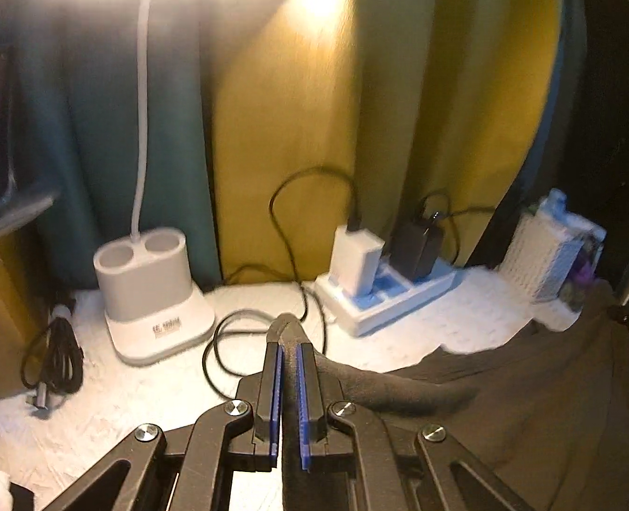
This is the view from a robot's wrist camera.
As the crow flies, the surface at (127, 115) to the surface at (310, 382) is 9 inches.
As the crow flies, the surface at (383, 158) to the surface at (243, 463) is 11 inches.
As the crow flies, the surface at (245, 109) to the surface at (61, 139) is 6 inches.
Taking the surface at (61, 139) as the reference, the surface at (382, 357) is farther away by 4 inches.
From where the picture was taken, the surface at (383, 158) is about 11 inches away.
